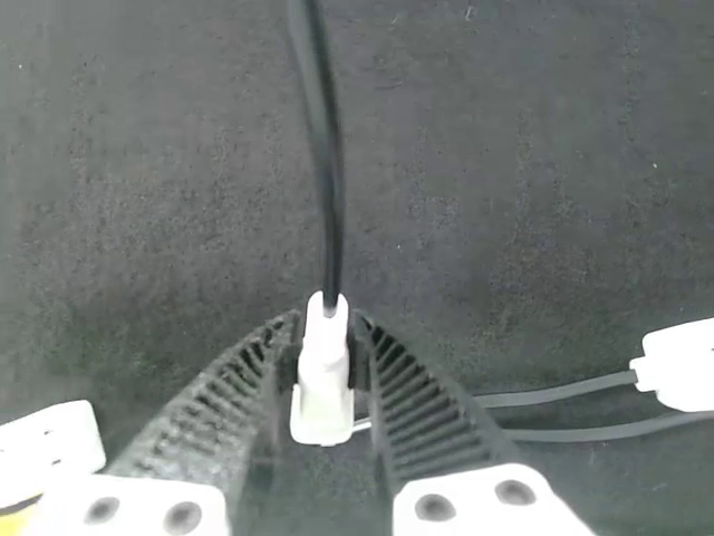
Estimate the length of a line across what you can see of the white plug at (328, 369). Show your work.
Actual span ≈ 1.2 cm
Endpoints: (298, 369), (348, 369)
Apparent span = 348 - 298 = 50 px
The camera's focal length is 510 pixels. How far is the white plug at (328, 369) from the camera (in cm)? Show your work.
Depth = focal length × actual span / apparent span = 510 × 1.2 / 50 = 12.2 cm
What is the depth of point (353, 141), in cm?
21.7
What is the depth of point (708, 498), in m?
0.18
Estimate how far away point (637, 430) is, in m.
0.19
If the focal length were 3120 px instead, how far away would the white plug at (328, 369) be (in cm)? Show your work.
Depth = focal length × actual span / apparent span = 3120 × 1.2 / 50 = 74.9 cm
